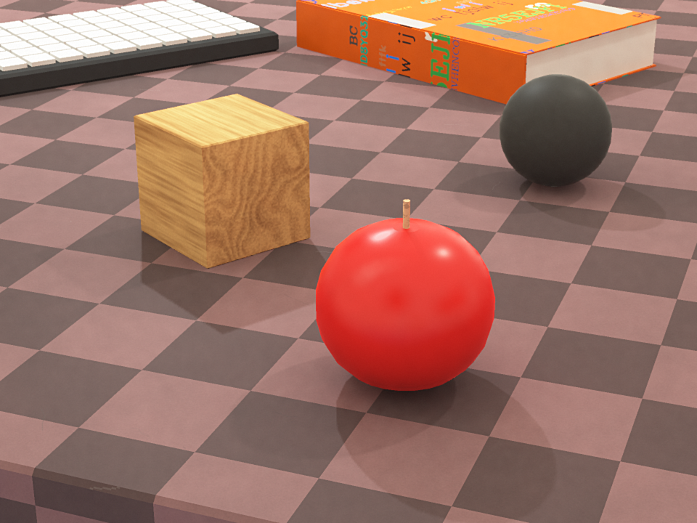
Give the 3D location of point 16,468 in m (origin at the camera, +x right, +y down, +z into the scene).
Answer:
(-0.110, 0.068, 0.433)

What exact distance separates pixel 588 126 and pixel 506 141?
4.2 cm

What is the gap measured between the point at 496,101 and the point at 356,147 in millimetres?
124

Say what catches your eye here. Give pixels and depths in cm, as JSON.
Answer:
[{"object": "block", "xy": [223, 178], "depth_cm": 56.8}, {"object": "ball", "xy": [555, 130], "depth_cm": 63.9}]

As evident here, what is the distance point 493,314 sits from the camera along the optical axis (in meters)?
0.471

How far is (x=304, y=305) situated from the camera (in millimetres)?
545

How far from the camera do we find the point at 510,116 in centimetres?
65.4

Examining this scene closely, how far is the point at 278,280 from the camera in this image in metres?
0.568

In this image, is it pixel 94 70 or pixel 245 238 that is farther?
pixel 94 70

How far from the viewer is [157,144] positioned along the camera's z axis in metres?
0.585

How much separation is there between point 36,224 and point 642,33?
440mm

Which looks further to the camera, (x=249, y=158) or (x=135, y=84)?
(x=135, y=84)

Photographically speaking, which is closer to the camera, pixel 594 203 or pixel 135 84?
pixel 594 203

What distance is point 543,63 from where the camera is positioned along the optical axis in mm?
804

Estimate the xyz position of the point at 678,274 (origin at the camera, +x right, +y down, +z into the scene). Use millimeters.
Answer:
(144, 6, 573)

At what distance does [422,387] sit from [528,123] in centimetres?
22.1

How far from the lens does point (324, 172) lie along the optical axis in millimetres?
694

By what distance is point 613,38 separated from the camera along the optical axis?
2.781 feet
